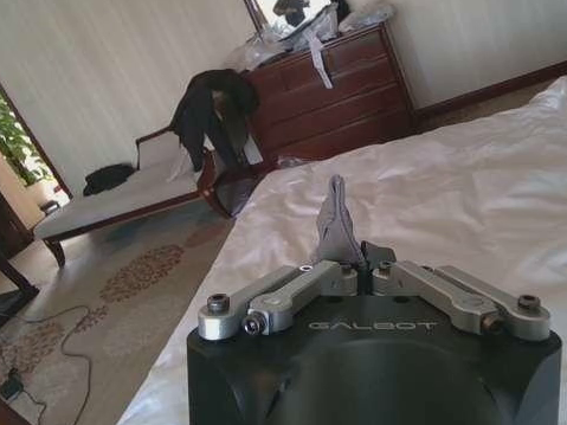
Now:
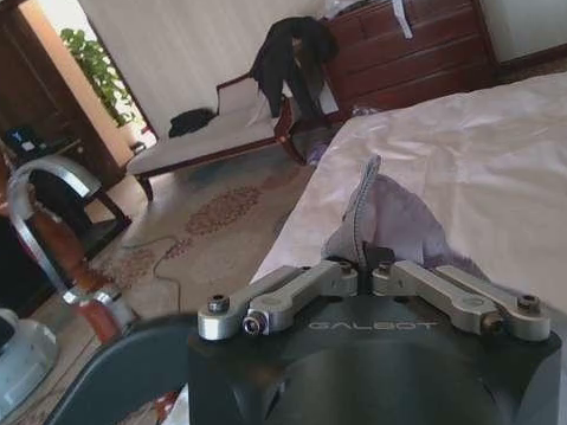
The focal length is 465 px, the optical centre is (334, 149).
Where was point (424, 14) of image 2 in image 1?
[342, 66]
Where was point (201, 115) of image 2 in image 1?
[120, 171]
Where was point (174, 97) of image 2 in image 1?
[89, 153]
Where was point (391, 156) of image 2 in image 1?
[308, 212]
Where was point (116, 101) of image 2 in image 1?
[25, 158]
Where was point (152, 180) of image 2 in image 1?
[63, 244]
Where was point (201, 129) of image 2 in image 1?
[120, 186]
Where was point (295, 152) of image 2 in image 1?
[219, 205]
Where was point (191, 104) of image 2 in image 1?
[108, 160]
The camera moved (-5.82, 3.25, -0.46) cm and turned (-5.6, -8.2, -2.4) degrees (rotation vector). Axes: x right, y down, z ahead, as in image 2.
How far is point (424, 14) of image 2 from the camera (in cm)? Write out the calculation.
In image 1: (342, 66)
Lens distortion: small
Corrected for the turn = (342, 66) rotated by (5.6, 8.2, 2.4) degrees = (415, 18)
Disparity in x = 415 − 424 = -9 px, too small to triangulate
Depth ≈ 300.7 cm
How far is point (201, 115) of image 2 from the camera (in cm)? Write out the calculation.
In image 1: (120, 171)
Lens distortion: small
Corrected for the turn = (120, 171) rotated by (5.6, 8.2, 2.4) degrees = (196, 118)
Disparity in x = 196 − 201 = -5 px, too small to triangulate
Depth ≈ 427.9 cm
